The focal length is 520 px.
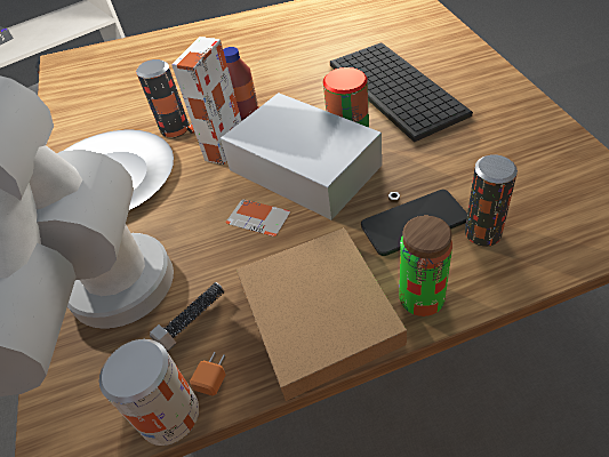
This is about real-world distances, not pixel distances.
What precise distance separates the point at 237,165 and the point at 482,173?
40.6 cm

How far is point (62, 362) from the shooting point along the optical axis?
69.1cm

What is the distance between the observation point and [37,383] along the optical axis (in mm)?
539

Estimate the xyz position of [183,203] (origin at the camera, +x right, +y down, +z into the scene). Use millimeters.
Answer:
(-190, -40, 851)

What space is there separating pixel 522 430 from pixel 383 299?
78.8 cm

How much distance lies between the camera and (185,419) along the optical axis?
589 mm

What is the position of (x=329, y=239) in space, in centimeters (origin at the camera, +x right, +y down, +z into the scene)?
(3.6, 1.5, 71.8)

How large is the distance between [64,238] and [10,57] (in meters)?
1.10

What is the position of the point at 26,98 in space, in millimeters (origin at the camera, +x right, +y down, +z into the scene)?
(-289, -137, 572)

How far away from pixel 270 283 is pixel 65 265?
0.766ft

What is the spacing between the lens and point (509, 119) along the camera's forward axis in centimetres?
89.6

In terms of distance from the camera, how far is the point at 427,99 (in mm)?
931

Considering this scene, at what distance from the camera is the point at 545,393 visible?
1.24 meters

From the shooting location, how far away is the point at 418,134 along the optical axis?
2.872 feet

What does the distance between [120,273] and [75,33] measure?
1.10 metres

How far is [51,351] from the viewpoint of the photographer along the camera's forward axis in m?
0.54

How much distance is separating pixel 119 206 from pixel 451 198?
46.5 centimetres

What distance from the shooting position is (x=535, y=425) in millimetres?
1198
